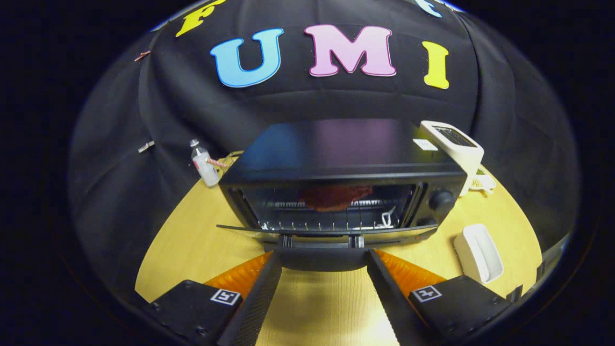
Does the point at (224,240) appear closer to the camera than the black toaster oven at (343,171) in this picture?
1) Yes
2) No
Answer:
2
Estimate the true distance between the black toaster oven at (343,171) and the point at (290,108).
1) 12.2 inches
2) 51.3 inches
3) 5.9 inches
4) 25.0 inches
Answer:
4
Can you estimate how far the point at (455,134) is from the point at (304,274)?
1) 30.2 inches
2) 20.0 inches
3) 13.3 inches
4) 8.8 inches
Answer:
2
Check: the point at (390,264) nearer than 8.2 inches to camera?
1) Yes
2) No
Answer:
1
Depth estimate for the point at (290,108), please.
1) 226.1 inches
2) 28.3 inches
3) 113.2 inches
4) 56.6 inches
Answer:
2
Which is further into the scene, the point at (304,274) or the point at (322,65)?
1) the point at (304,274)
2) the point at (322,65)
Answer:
2
